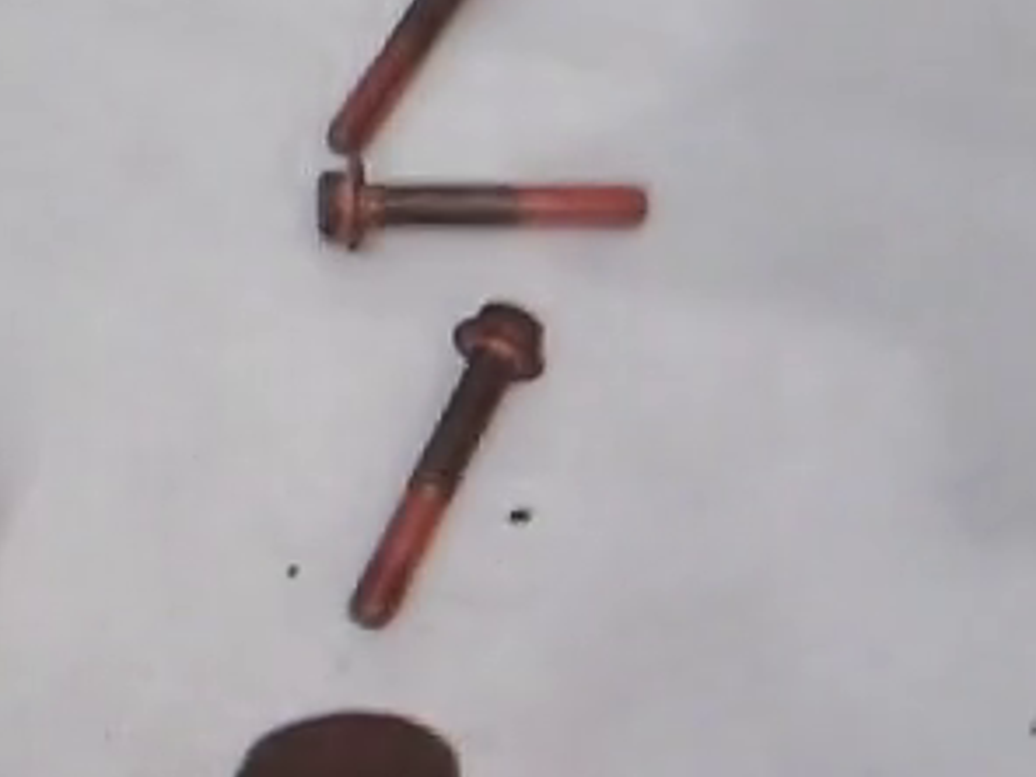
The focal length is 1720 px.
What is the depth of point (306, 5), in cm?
46.4
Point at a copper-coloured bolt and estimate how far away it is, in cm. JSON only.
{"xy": [355, 208], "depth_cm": 41.9}
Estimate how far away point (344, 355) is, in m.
0.41
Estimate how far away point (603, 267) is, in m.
0.43
